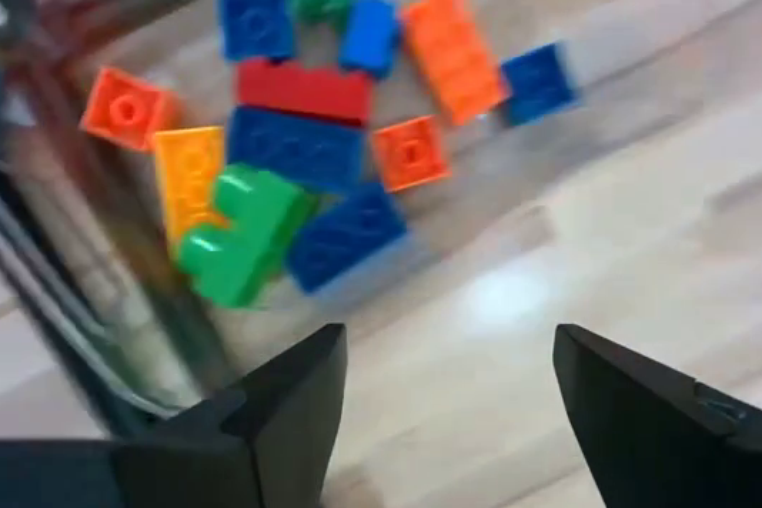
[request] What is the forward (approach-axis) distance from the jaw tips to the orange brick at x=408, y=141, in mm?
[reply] Still 153 mm.
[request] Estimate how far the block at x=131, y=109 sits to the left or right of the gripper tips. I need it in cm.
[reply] It's 15.0 cm to the left.
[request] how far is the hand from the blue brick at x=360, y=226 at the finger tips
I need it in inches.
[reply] I estimate 5.6 in.
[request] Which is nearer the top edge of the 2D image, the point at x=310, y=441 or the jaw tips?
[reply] The jaw tips are closer to the top edge than the point at x=310, y=441.
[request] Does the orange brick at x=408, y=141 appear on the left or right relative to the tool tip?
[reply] Left.
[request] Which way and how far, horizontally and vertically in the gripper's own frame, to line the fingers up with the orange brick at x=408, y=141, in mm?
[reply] Move the gripper 12 mm to the left and 31 mm up.
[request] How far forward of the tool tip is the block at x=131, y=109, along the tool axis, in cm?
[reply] Still 14.4 cm.
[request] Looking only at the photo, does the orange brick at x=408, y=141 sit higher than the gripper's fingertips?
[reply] Yes.
